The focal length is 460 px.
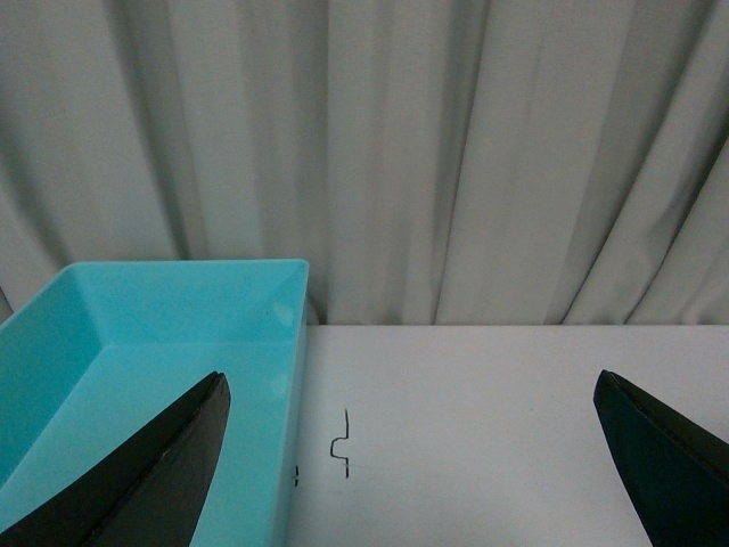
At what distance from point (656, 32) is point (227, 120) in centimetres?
36.6

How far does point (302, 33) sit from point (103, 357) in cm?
37.9

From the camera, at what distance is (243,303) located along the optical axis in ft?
1.550

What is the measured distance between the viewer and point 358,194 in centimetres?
43.1

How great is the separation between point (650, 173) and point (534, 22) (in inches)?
7.26

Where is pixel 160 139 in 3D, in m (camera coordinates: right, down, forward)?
(-0.188, -0.129, 0.416)

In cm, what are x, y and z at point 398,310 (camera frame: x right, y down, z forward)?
(3.9, 3.5, 52.9)

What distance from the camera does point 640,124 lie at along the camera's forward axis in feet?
1.360

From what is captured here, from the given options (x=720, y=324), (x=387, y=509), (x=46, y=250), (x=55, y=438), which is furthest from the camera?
(x=720, y=324)

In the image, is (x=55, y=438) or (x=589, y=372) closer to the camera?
(x=55, y=438)

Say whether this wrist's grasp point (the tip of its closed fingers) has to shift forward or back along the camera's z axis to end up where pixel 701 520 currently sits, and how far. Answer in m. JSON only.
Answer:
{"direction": "back", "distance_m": 0.028}

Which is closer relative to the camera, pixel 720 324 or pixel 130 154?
pixel 130 154

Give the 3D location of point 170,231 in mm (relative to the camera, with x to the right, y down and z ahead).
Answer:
(-195, -49, 457)

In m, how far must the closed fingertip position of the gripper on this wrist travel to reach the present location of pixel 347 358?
0.389

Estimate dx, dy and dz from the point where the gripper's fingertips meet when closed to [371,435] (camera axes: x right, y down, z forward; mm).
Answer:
(-2, 117, 301)

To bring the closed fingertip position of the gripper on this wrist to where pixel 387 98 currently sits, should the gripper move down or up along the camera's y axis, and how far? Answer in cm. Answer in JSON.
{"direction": "up", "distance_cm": 17.4}

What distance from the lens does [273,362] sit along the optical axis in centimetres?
47.4

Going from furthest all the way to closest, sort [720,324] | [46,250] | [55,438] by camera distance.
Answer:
[720,324], [46,250], [55,438]

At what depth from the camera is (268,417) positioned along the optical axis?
1.363ft

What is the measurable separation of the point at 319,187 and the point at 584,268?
11.87 inches

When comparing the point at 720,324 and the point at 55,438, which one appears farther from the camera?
the point at 720,324

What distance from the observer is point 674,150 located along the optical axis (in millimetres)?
406

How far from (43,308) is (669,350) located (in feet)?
2.102

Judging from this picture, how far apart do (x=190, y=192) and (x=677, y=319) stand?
0.569 m

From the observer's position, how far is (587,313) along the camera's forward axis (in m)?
0.531

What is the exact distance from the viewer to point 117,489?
6.5 centimetres

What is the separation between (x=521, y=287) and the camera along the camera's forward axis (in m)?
0.500
